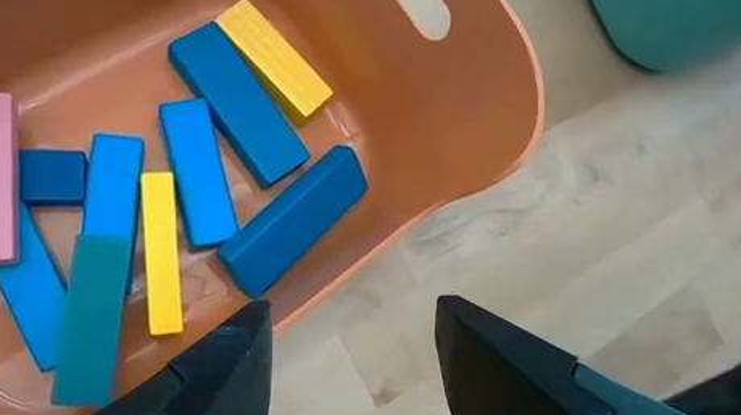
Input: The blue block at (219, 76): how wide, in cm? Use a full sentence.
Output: To fit around the blue block at (219, 76), the fingers should spread 3.2 cm.
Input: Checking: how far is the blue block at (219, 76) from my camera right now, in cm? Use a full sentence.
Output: The camera sees the blue block at (219, 76) at a depth of 27.3 cm.
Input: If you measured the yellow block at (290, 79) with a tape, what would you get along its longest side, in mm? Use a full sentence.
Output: Lengthwise, the yellow block at (290, 79) comes in at around 72 mm.
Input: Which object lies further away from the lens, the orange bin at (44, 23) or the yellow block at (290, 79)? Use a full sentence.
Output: When the orange bin at (44, 23) and the yellow block at (290, 79) are compared by camera distance, the farther is the yellow block.
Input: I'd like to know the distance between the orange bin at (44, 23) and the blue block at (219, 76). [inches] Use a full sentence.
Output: The distance separating the orange bin at (44, 23) and the blue block at (219, 76) is roughly 3.3 in.
